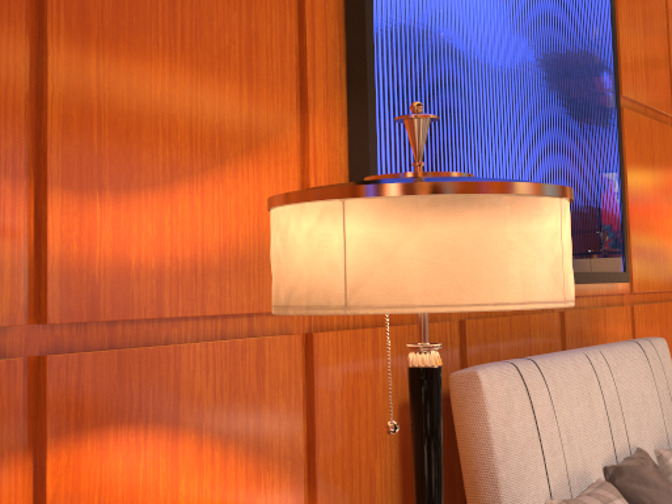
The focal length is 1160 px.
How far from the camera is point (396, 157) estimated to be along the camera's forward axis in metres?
2.83

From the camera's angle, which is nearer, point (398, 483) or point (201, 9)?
point (201, 9)

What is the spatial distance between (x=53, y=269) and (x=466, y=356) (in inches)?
63.2

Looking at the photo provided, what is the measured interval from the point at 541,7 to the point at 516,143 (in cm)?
55

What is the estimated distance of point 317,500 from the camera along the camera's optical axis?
256cm

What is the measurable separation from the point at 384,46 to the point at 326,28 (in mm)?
192

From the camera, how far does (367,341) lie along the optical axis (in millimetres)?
2776

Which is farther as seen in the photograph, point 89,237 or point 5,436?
point 89,237

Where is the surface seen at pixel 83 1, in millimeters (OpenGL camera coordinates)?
(-434, 429, -1976)

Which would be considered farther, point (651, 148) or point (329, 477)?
point (651, 148)

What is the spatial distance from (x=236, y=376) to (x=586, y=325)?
6.88 ft

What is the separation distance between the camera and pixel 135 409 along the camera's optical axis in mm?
2064

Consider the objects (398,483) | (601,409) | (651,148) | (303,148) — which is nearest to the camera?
(303,148)

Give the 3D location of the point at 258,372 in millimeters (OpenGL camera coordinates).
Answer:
(-156, -243, -2389)

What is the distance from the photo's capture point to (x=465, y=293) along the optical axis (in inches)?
60.1

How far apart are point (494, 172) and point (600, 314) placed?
3.76ft

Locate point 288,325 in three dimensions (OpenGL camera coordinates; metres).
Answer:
(-0.10, -0.16, -2.53)

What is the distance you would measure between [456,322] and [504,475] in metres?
0.56

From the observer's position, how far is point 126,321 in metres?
2.08

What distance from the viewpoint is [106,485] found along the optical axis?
1998 millimetres

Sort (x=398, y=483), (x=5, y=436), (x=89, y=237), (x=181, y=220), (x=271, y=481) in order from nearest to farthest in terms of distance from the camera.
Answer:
(x=5, y=436) < (x=89, y=237) < (x=181, y=220) < (x=271, y=481) < (x=398, y=483)

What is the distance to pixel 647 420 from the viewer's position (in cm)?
365

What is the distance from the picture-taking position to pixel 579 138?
4009mm
